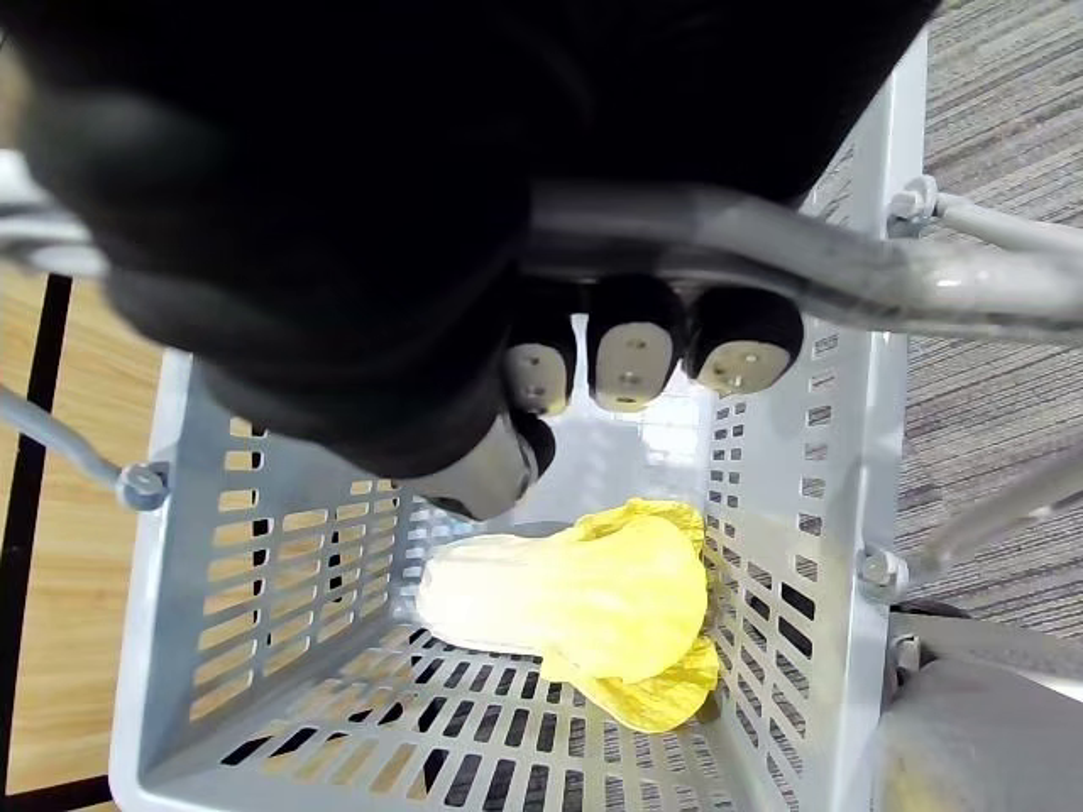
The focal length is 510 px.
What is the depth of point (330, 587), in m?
0.30
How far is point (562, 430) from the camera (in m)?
0.36
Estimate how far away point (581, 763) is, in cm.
24.5
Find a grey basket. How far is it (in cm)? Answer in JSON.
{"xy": [288, 684], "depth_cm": 26.9}
